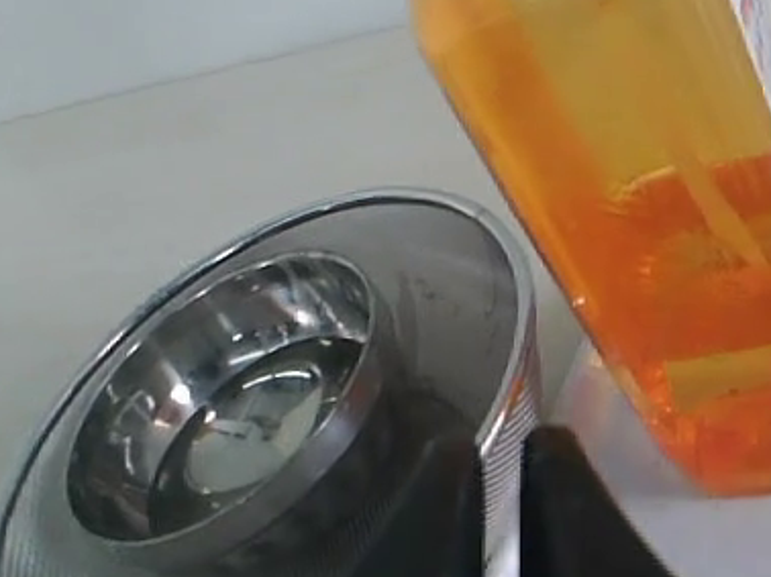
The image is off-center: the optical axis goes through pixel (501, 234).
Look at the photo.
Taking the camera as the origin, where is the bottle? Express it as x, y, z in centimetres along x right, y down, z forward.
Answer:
[2.0, -4.5, 21.6]
